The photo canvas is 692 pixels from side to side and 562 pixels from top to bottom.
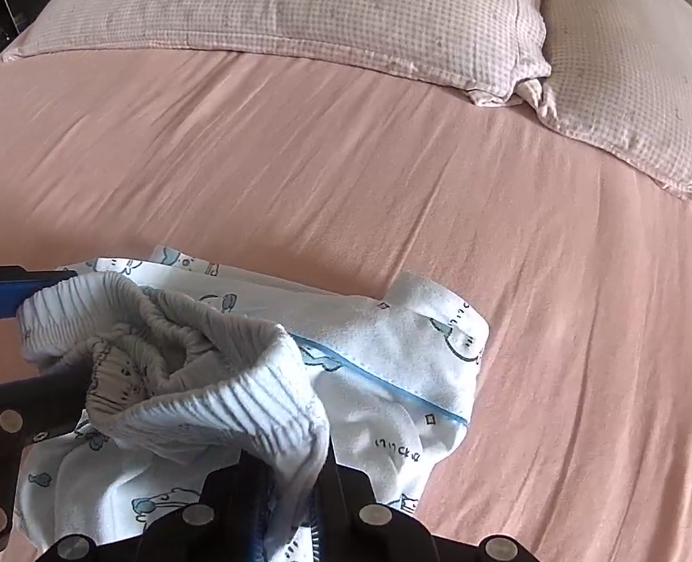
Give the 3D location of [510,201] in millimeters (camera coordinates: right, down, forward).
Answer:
(104, -51, 239)

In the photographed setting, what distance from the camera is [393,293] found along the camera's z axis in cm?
18.0

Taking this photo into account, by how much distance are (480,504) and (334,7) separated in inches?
13.65

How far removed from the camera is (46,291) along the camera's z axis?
0.442 feet

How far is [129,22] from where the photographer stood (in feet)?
1.076

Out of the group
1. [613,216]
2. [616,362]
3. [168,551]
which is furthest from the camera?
[613,216]

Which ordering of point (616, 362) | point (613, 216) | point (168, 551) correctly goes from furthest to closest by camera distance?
point (613, 216) > point (616, 362) > point (168, 551)

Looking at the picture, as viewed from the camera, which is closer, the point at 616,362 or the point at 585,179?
the point at 616,362

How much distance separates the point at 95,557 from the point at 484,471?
0.166 m

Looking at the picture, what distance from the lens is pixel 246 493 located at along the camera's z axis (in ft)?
0.274

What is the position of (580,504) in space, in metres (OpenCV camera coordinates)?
(0.124, 0.107, 0.159)

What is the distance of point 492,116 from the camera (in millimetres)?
273

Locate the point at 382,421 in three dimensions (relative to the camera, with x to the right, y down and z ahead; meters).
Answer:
(0.015, 0.055, 0.154)

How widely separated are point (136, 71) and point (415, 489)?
404 mm

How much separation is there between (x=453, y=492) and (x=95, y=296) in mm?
179

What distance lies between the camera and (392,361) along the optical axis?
0.163 meters

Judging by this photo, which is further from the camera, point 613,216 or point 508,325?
point 613,216

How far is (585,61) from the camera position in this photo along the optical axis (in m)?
0.259

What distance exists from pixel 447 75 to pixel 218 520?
305 millimetres

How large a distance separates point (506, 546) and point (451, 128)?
259 millimetres

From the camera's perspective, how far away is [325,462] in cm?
9.8

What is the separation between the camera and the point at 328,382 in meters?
0.158

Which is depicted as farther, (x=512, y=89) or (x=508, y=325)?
(x=512, y=89)
